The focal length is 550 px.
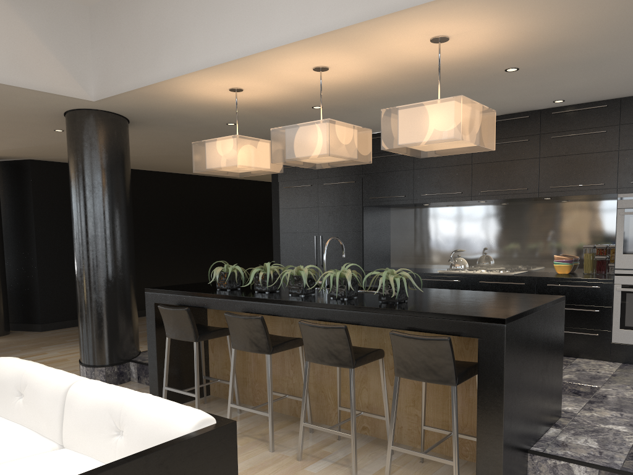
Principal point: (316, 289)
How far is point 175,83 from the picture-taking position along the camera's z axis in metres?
4.40

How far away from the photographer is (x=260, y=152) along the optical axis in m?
4.50

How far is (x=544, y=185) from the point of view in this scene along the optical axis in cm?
556

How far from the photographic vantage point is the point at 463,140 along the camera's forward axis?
10.5 feet

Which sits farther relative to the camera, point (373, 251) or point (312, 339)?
point (373, 251)

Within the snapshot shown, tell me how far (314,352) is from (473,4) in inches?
86.6

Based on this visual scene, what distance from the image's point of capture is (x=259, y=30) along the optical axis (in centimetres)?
366

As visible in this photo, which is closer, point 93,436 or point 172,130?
point 93,436

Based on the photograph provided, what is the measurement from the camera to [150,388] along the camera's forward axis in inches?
189

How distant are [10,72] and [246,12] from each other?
209 centimetres

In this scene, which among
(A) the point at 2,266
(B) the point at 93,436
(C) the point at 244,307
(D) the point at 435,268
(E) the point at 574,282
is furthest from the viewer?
(A) the point at 2,266

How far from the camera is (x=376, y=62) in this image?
12.9 feet

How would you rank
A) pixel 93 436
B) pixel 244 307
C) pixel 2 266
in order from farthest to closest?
pixel 2 266 > pixel 244 307 > pixel 93 436

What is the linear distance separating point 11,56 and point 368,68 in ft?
9.39

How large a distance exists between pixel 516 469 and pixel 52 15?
4978 millimetres

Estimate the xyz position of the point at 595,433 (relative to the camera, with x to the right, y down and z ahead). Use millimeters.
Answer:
(1782, 916, 3485)

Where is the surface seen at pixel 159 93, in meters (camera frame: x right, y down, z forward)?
(-1.35, -1.69, 4.71)

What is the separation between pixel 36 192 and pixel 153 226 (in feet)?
7.26

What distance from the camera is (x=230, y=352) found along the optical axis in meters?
4.59

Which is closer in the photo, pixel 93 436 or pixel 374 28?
pixel 93 436

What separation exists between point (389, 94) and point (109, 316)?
345 centimetres

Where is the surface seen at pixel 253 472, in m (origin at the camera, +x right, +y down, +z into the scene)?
(-0.40, 1.17, 3.49)

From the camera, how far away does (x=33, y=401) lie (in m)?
2.90
